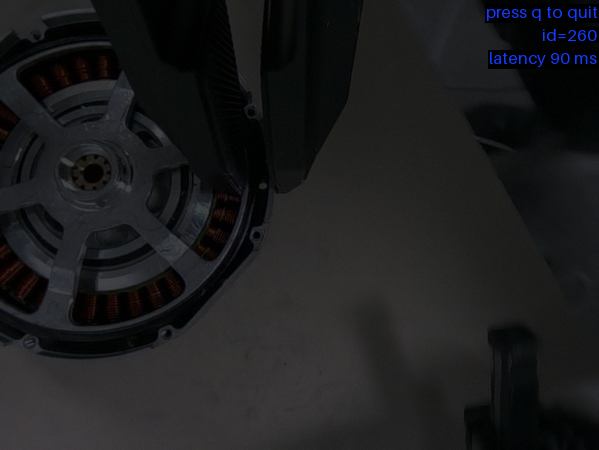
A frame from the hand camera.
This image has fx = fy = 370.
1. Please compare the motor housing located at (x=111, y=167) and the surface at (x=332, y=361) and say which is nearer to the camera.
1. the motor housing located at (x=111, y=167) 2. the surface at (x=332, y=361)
1
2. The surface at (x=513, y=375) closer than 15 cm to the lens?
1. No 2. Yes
2
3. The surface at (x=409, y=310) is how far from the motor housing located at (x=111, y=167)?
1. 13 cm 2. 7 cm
1
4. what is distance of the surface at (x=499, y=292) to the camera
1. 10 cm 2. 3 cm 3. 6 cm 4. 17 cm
4
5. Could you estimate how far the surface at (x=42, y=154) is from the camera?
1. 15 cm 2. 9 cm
2
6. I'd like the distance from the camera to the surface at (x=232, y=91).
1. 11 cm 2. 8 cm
2
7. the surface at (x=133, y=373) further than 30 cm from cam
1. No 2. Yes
1
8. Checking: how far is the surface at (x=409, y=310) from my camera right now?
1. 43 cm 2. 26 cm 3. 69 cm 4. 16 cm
4
